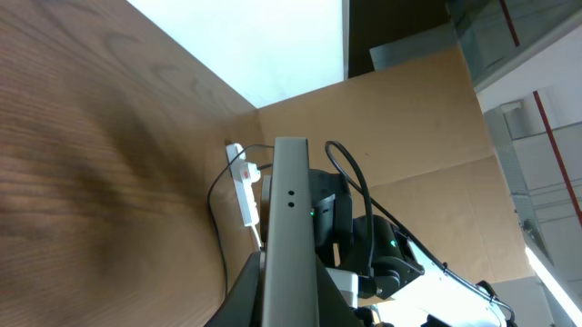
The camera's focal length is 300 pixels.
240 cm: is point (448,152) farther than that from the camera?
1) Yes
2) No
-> 2
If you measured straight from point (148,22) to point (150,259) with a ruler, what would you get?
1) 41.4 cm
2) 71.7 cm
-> 1
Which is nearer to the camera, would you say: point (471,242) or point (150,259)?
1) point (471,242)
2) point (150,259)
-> 2
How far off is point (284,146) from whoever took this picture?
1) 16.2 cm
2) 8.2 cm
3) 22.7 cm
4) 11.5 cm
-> 4
